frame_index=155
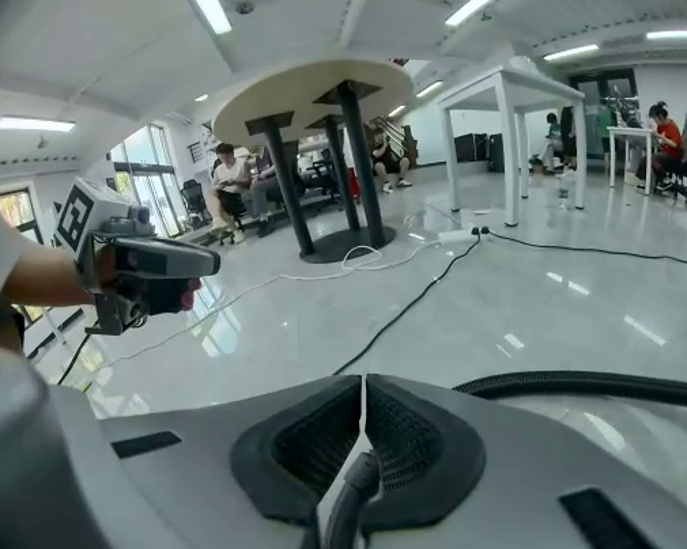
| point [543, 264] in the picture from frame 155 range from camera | 51cm |
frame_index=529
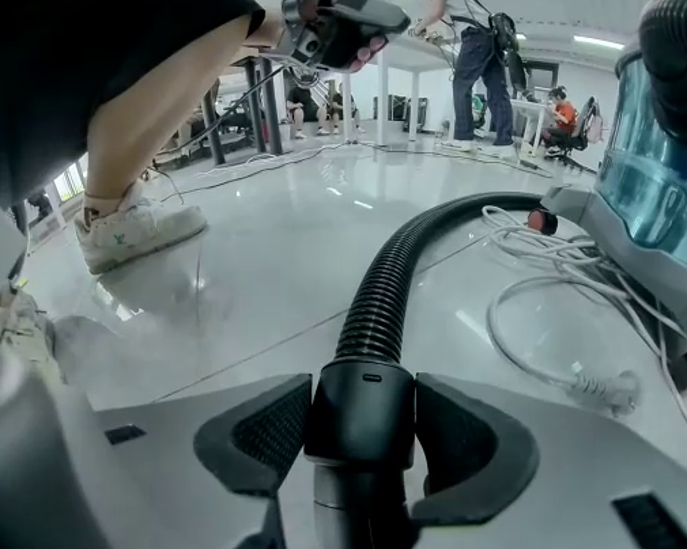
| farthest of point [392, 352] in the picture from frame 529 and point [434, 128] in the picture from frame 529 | point [434, 128] in the picture from frame 529 |
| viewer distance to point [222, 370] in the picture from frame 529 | 15cm |
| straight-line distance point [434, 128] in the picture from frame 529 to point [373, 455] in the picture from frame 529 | 592cm |
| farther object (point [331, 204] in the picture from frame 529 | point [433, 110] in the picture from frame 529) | point [433, 110] in the picture from frame 529 |
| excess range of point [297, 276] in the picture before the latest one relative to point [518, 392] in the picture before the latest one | 70cm |
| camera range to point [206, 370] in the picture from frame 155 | 50cm |
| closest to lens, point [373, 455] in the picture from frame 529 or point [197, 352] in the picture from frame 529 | point [373, 455] in the picture from frame 529 |
